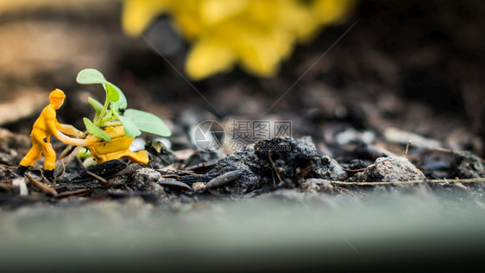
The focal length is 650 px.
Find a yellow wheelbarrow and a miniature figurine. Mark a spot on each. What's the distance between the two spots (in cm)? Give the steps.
Yellow wheelbarrow: at (114, 147), depth ≈ 14.2 cm
Miniature figurine: at (45, 135), depth ≈ 13.4 cm
Difference across the image ≈ 1.3 cm
Depth difference = 14.2 − 13.4 = 0.8 cm
Total distance = √(difference across the image² + depth difference²) = √(1.3² + 0.8²) = 1.5 cm
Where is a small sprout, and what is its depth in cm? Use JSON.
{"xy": [117, 111], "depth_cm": 14.0}
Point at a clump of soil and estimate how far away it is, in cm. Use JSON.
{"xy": [390, 171], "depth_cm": 14.1}
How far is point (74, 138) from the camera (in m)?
0.14
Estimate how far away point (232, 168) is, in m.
0.14
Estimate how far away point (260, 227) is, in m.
0.11
